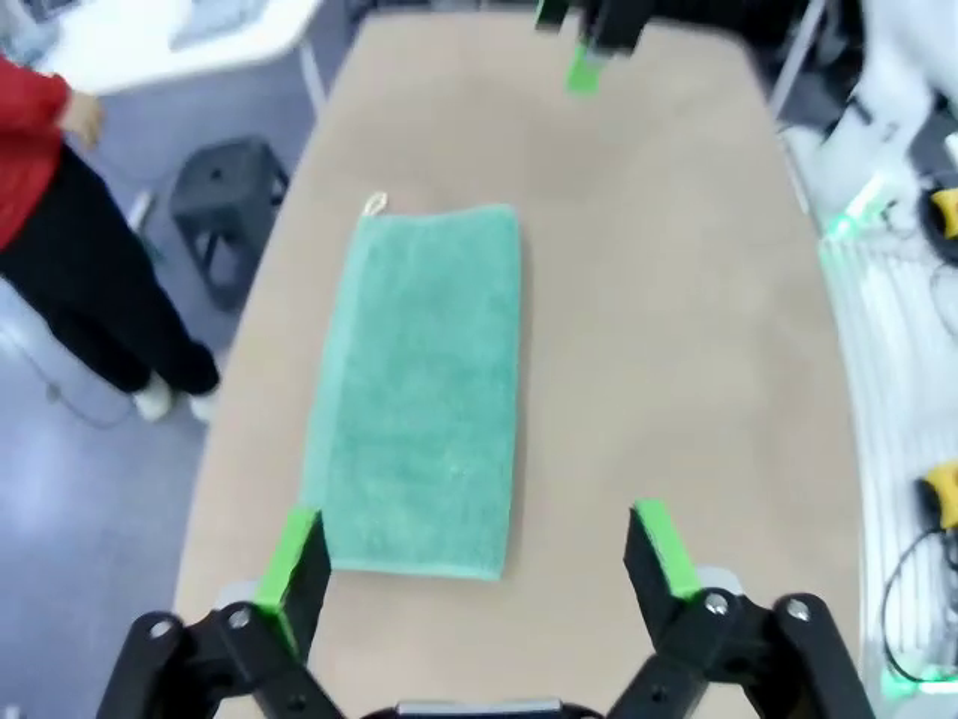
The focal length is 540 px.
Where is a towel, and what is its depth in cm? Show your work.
Pixel: (421, 390)
Edge pixels: (319, 380), (516, 394)
Size in the image = sqrt((516 - 319)^2 + (394 - 380)^2) = 197 px
Actual size ≈ 17.6 cm
Depth = focal length * actual size / size in the image = 540 * 17.6 / 197 = 48.2 cm
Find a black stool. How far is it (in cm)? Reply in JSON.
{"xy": [232, 196], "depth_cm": 122.0}
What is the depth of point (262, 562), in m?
0.408
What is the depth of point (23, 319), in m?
1.638
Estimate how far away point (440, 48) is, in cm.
68.4
